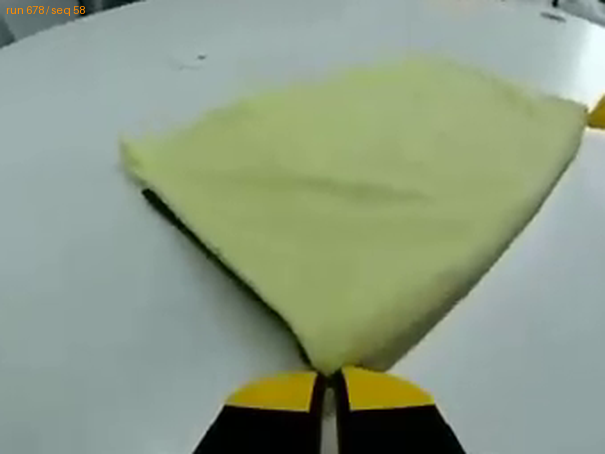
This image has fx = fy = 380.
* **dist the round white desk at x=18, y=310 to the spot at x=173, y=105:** 8.4 inches
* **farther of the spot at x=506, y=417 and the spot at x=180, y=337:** the spot at x=180, y=337
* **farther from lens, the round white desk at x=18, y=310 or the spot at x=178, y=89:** the spot at x=178, y=89
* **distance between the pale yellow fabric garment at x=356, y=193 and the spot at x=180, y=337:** 4.6 inches
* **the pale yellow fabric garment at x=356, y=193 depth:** 7.9 inches
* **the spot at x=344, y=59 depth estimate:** 15.4 inches
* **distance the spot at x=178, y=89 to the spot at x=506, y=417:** 13.9 inches
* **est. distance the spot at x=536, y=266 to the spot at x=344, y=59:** 12.2 inches
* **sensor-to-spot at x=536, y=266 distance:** 6.9 inches
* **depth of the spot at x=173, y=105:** 11.9 inches
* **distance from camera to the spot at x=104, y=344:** 5.7 inches
